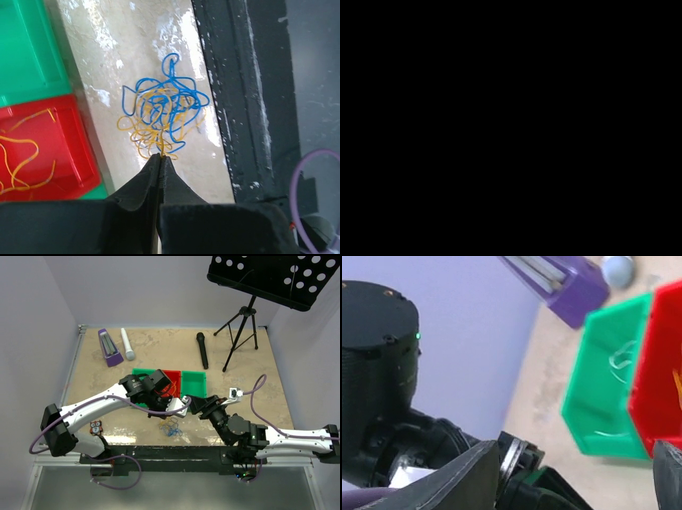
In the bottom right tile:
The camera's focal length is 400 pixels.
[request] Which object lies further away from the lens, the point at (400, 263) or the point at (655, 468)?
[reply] the point at (400, 263)
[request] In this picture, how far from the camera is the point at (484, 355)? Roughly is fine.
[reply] roughly 882 millimeters
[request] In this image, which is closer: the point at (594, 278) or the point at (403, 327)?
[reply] the point at (403, 327)
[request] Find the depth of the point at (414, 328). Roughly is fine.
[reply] roughly 196 millimeters
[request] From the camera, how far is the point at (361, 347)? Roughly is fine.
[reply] roughly 181 millimeters
